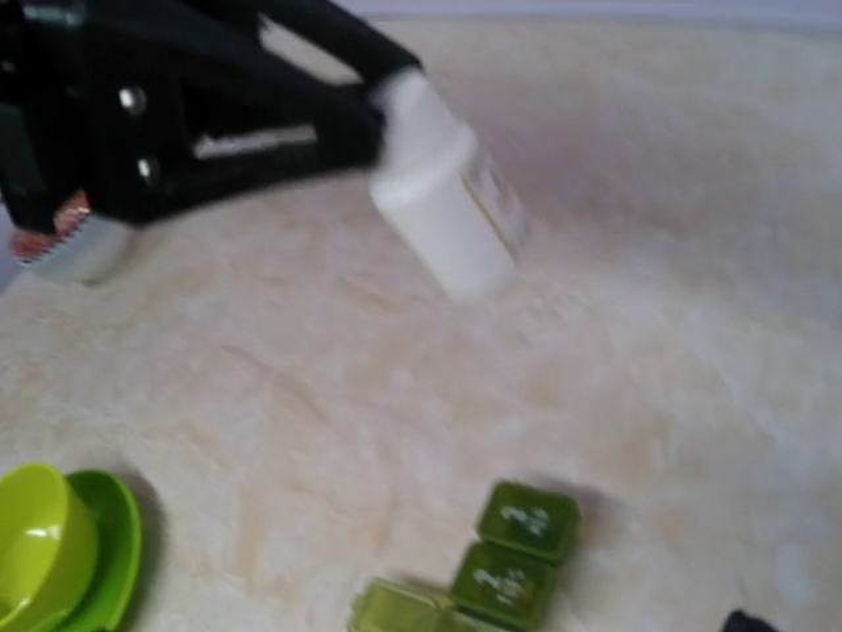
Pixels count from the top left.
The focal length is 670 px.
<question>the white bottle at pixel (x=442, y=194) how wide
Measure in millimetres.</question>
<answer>About 32 millimetres.</answer>
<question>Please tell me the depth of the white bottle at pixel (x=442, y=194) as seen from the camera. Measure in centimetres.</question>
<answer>Maybe 17.1 centimetres.</answer>
